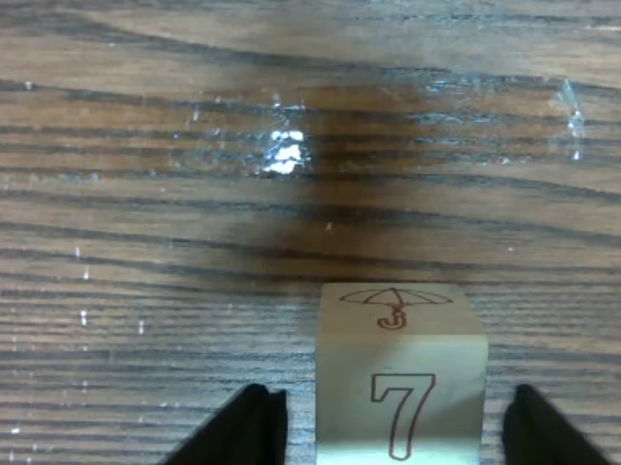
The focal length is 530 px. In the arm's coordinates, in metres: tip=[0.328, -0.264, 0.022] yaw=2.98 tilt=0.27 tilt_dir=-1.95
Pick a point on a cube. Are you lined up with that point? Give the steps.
Cube: at (402, 338)
Going straight down, the gripper lands at: (372, 415)
Gap right in the image: about 0.005 m
Gap up in the image: about 0.015 m
Image right, in the arm's axes = (cos(yaw), sin(yaw)) = (cos(2.98), sin(2.98)) = (-0.987, 0.161)
Image up, in the arm's axes = (-sin(yaw), cos(yaw)) = (-0.161, -0.987)
Move = gap right * image right + gap up * image up = 0.005 * (-0.987, 0.161) + 0.015 * (-0.161, -0.987) = (-0.007, -0.014) m
Goal = tip + move = (0.328, -0.264) + (-0.007, -0.014) = (0.321, -0.278) m
Length of the move = sqrt((-0.007)^2 + (-0.014)^2) = 0.016 m
Lined up (within 0.02 m)? 0.016 < 0.02, so yes
